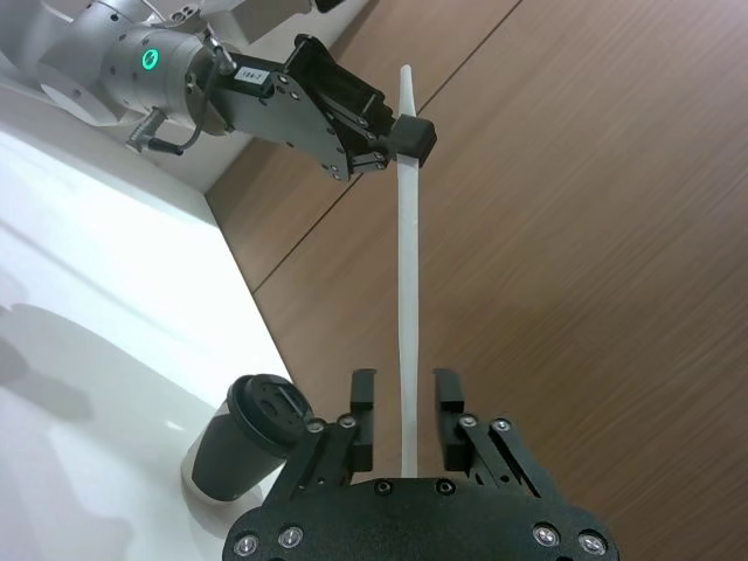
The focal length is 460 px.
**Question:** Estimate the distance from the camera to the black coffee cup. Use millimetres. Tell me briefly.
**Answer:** Approximately 378 millimetres.

